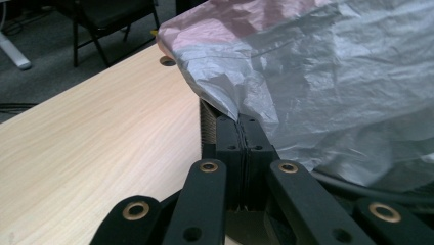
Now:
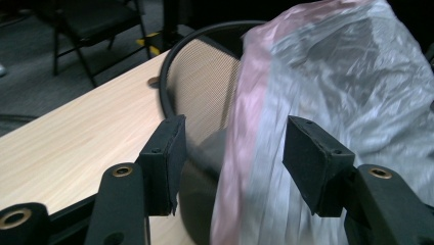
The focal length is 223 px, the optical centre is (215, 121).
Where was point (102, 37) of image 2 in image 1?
[118, 26]
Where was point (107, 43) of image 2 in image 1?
[123, 35]
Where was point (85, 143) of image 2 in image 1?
[103, 114]
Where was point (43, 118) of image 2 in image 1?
[65, 93]
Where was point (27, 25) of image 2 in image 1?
[49, 20]
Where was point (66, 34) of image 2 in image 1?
[84, 25]
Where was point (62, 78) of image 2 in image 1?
[82, 69]
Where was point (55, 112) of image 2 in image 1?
[76, 88]
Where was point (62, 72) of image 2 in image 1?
[82, 64]
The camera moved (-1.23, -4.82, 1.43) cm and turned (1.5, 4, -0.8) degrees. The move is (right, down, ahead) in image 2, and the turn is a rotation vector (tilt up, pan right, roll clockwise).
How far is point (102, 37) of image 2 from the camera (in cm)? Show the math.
Match in image 1: (118, 26)
Lens distortion: small
Corrected for the turn = (118, 26) rotated by (-1.5, -4, 0.8) degrees = (101, 28)
Parallax in y = 28 − 37 = -9 px, too small to triangulate
Estimated depth ≈ 111.6 cm
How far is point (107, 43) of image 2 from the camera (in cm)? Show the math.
Match in image 1: (123, 35)
Lens distortion: small
Corrected for the turn = (123, 35) rotated by (-1.5, -4, 0.8) degrees = (106, 38)
Parallax in y = 38 − 43 = -5 px, too small to triangulate
Estimated depth ≈ 168.9 cm
